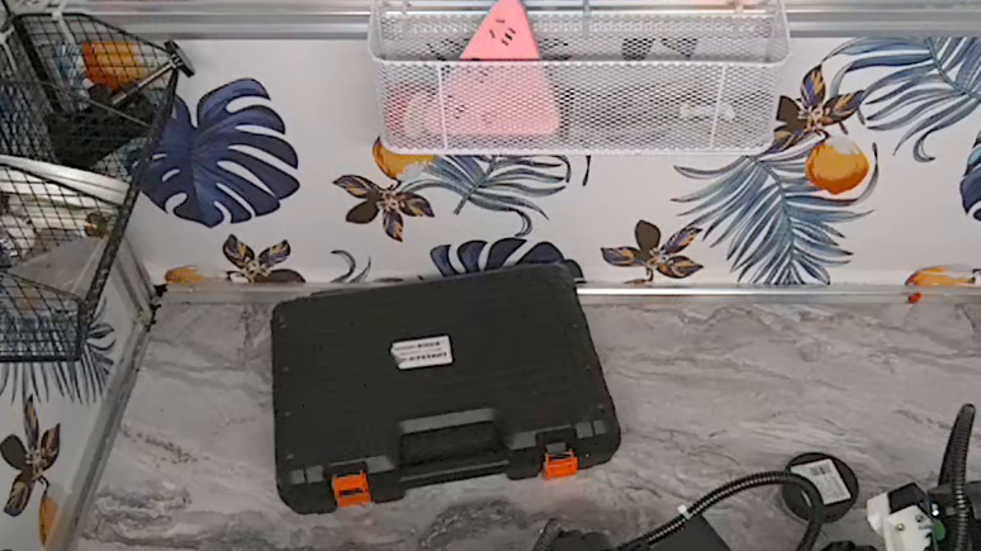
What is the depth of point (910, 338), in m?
1.196
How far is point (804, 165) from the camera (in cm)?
112.7
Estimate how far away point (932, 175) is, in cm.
113.4
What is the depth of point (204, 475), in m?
1.070
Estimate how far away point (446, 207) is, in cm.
118.4
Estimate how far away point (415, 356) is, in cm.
107.2
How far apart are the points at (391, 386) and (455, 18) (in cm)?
39.7
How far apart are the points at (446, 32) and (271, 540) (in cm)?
55.7
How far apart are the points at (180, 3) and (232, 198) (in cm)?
26.5
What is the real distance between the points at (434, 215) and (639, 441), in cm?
39.0
